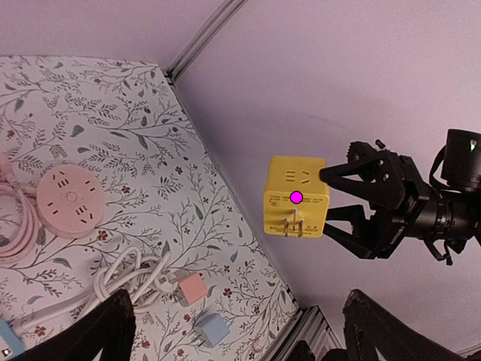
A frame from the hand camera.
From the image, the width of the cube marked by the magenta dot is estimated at 5.9 cm.
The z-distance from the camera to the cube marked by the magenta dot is 22.3 cm.
